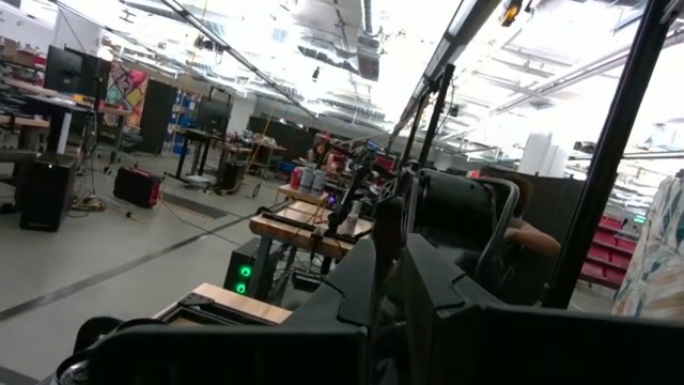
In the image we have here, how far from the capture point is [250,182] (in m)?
6.092

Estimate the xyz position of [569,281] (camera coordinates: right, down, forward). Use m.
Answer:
(0.427, 0.164, 0.651)

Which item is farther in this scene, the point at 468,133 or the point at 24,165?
the point at 468,133

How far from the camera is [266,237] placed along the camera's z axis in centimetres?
187.8

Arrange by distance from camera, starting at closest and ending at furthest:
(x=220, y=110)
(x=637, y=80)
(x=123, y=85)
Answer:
(x=637, y=80) < (x=123, y=85) < (x=220, y=110)

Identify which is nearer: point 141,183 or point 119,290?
point 119,290

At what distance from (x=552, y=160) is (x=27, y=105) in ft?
18.152

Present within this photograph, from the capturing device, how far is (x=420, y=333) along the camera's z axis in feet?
0.281

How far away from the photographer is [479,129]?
482.9 centimetres

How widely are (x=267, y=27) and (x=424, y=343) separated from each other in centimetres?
560.3

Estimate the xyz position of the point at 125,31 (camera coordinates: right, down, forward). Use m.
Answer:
(-3.091, -2.316, 4.844)

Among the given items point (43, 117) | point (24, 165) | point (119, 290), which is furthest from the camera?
point (43, 117)

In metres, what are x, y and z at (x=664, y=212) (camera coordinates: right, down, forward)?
(2.044, 0.108, 2.187)

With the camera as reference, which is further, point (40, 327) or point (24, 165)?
point (24, 165)

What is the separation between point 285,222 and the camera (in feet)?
6.374

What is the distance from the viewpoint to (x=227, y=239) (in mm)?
3926

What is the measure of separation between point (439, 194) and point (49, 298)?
2.681m

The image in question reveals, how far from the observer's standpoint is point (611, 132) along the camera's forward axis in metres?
0.609

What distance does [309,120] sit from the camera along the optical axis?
543.4cm

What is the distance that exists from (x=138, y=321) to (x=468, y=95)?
4.909 meters

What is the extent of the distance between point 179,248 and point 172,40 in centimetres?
339.8

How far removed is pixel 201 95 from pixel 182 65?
0.511m

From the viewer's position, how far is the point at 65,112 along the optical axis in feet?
10.774
